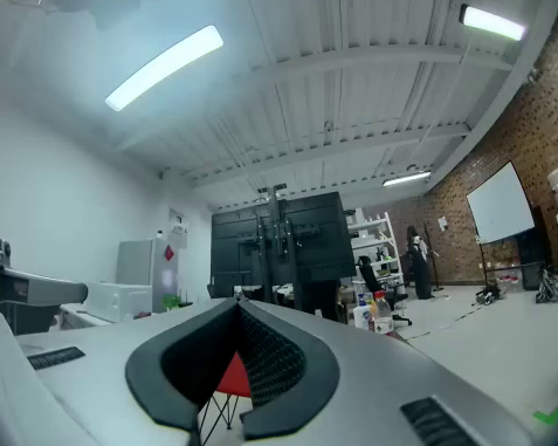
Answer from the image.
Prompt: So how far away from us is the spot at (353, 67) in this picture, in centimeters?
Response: 163.2 cm

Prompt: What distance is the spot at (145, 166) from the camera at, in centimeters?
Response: 228.1 cm

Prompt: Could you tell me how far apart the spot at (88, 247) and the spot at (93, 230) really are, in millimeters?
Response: 217 mm

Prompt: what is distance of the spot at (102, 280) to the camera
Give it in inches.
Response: 53.2 in

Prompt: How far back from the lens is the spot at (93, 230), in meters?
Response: 1.328 m

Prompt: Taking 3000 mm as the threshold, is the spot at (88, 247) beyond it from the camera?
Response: Nope

